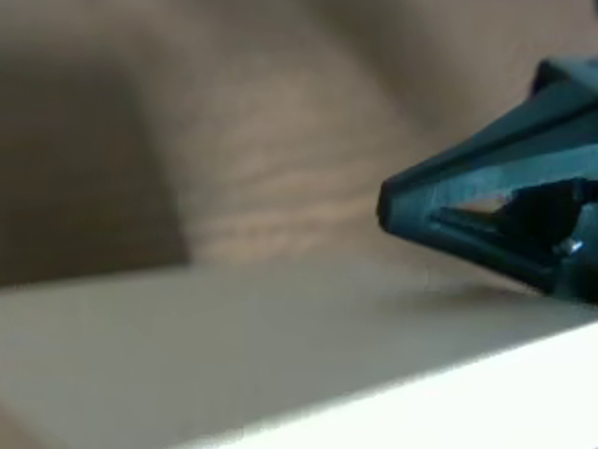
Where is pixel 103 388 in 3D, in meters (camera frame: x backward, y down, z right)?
(-0.144, 0.037, -0.044)

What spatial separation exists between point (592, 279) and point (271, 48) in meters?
0.279

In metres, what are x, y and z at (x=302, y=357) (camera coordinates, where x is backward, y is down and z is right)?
(-0.170, 0.034, 0.000)

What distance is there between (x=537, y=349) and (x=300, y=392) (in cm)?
7.9

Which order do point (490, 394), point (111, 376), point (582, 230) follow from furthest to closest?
point (582, 230) → point (490, 394) → point (111, 376)

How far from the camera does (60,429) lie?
121 mm

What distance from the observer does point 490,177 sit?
0.231 meters

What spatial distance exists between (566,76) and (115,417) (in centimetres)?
20.9

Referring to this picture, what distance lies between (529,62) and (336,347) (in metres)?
0.600

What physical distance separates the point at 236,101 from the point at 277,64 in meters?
0.048

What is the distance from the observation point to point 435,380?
160mm

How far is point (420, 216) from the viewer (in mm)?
237

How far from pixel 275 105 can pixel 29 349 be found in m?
0.308

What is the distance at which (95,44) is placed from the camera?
1.189ft

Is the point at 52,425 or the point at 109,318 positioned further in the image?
the point at 109,318

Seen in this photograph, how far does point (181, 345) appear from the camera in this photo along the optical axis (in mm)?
181

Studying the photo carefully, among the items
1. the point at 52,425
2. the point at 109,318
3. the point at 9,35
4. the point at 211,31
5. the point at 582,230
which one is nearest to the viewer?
the point at 52,425

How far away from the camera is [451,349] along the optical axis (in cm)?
17.9

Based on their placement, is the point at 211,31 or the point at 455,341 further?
the point at 211,31

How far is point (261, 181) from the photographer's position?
440 millimetres

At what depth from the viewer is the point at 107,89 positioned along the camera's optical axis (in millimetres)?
365

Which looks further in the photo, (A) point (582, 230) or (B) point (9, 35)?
(B) point (9, 35)

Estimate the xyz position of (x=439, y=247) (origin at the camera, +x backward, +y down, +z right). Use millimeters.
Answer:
(-244, 8, 47)
